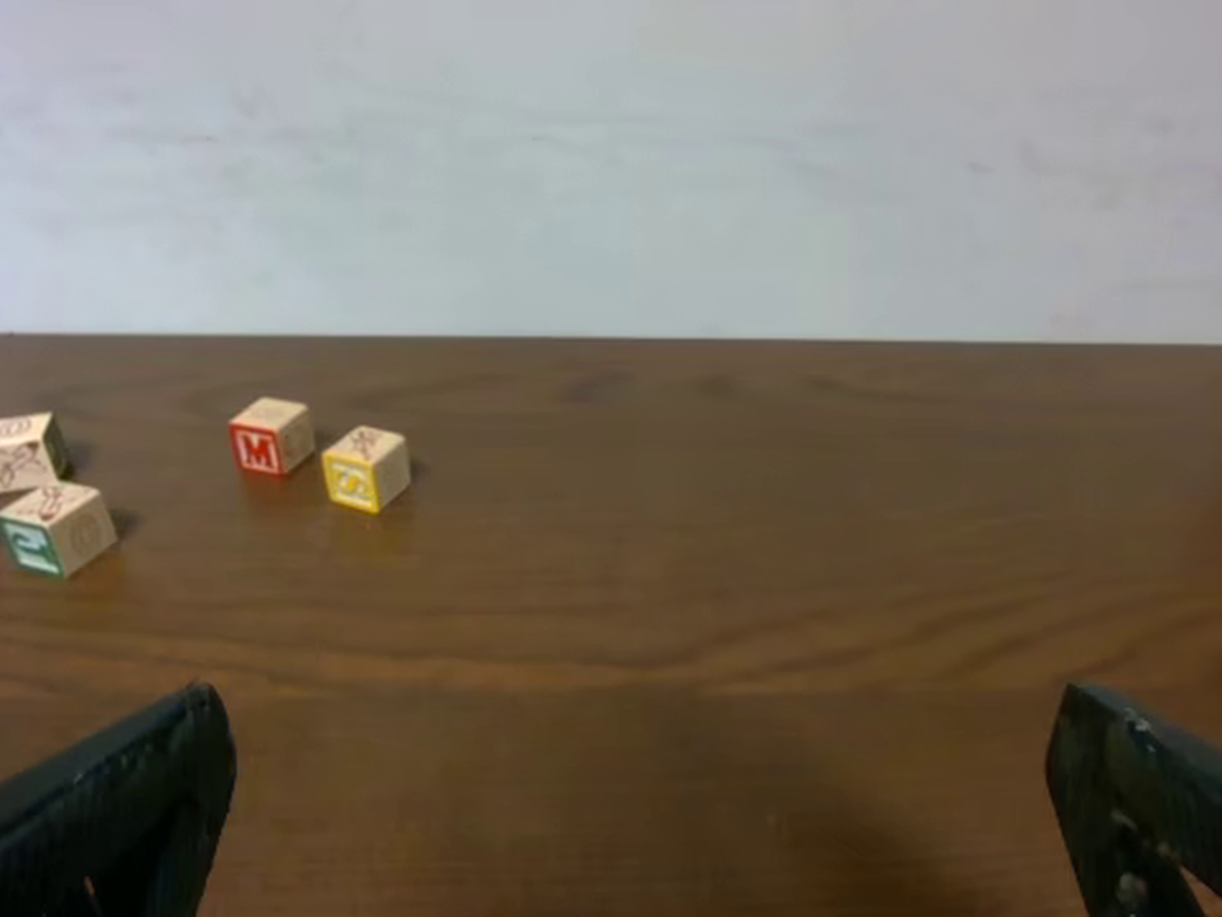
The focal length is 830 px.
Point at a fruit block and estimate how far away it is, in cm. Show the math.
Location: (273, 441)
Opposite edges: (267, 397), (276, 473)
Span in the image = √((276 - 267)² + (473 - 397)²) = 77 px
Physical span ≈ 4.3 cm
Depth = focal length × physical span / span in the image = 830 × 4.3 / 77 = 46.4 cm
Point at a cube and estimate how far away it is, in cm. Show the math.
Location: (54, 523)
Opposite edges: (38, 489), (78, 569)
Span in the image = √((78 - 38)² + (569 - 489)²) = 89 px
Physical span ≈ 4.0 cm
Depth = focal length × physical span / span in the image = 830 × 4.0 / 89 = 37.3 cm
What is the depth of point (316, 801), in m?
0.275
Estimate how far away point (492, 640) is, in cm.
34.2
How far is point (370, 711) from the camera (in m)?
0.307
